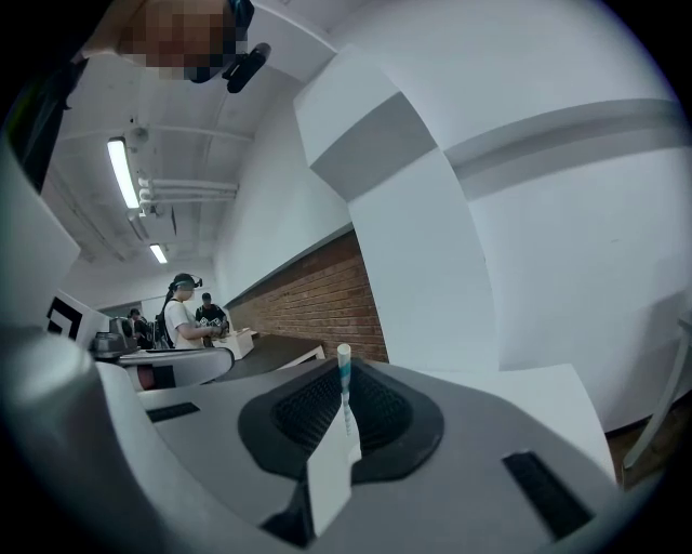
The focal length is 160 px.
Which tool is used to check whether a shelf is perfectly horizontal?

A spirit level

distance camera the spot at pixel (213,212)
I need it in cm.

268 centimetres

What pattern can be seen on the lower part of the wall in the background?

Rows of brickwork

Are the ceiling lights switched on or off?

The ceiling lights are switched on.

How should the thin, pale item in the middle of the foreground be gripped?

Gently, without bending it

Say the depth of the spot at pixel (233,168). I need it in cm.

184 centimetres

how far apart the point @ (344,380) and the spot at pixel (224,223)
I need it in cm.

369 centimetres

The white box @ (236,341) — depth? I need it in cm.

116 centimetres

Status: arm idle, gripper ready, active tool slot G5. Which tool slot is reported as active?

G5

